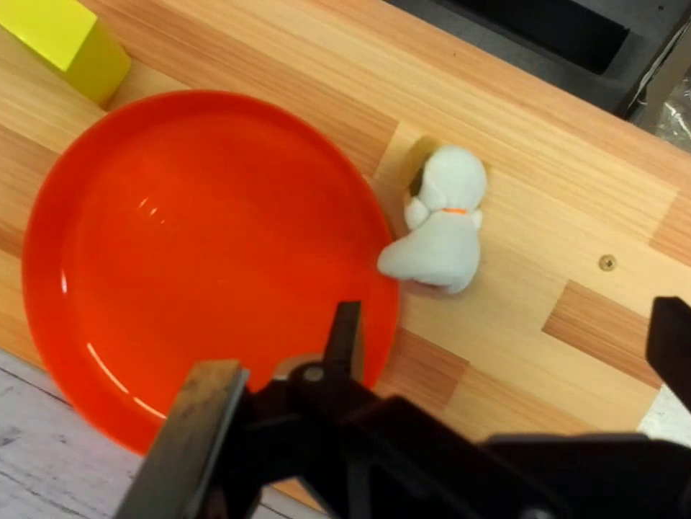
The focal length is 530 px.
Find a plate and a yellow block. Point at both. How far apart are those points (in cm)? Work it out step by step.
Plate: pixel (206, 233), depth ≈ 27.2 cm
Yellow block: pixel (55, 26), depth ≈ 22.6 cm
Difference in the image plane ≈ 9.7 cm
Depth difference = 27.2 - 22.6 = 4.6 cm
Total distance = √(difference in the image plane² + depth difference²) = √(9.7² + 4.6²) = 10.7 cm
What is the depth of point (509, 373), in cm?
27.4
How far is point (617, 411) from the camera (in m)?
0.272
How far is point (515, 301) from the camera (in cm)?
27.0
